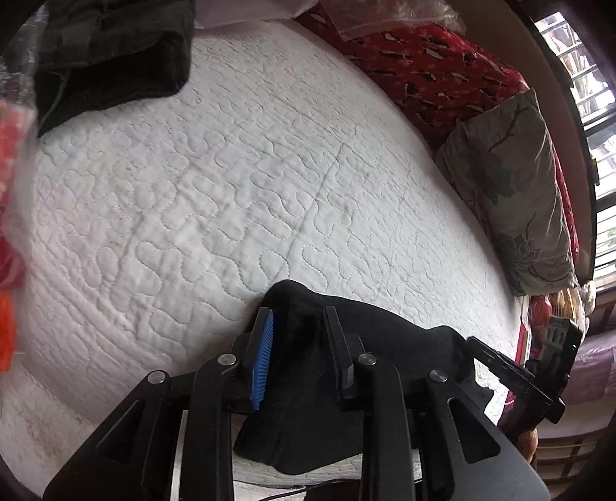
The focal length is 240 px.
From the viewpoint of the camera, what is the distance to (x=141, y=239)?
126 mm

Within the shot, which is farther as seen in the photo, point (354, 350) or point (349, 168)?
point (349, 168)

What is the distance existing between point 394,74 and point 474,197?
303 mm

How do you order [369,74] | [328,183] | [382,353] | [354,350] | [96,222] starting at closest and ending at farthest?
[354,350], [96,222], [382,353], [328,183], [369,74]

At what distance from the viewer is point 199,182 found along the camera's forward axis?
0.154 m

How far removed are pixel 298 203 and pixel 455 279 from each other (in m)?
0.277

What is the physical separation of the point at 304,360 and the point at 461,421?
9.8cm

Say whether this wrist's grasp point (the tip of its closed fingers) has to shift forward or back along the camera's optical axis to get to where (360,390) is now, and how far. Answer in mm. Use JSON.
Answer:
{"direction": "back", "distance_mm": 62}

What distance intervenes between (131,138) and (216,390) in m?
0.183

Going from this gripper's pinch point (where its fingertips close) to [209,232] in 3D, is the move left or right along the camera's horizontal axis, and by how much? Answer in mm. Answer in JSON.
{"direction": "left", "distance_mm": 57}

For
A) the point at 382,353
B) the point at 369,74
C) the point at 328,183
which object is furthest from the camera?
the point at 369,74

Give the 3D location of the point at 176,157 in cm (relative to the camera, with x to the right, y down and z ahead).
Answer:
(-9.0, -7.2, 15.1)

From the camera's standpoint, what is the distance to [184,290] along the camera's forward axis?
0.132 metres

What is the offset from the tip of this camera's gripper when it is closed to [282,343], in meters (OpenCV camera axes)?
(-0.008, 0.017, 0.002)

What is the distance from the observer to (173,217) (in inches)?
5.48

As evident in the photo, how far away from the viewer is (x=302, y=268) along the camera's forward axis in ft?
0.581

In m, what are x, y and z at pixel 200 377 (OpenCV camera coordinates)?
(-0.032, 0.041, 0.067)

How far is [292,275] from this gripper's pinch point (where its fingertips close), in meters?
0.044

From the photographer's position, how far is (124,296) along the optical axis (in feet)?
0.381

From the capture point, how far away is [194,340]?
131 millimetres

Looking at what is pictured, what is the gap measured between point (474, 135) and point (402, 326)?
0.385m

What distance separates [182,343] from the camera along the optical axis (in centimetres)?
12.8

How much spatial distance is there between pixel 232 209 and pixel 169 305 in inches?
3.07

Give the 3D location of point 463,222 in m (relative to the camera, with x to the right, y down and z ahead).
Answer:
(0.317, -0.060, 0.368)

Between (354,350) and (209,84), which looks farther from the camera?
(209,84)

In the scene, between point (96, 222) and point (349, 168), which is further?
point (349, 168)

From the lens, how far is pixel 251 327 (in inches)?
5.65
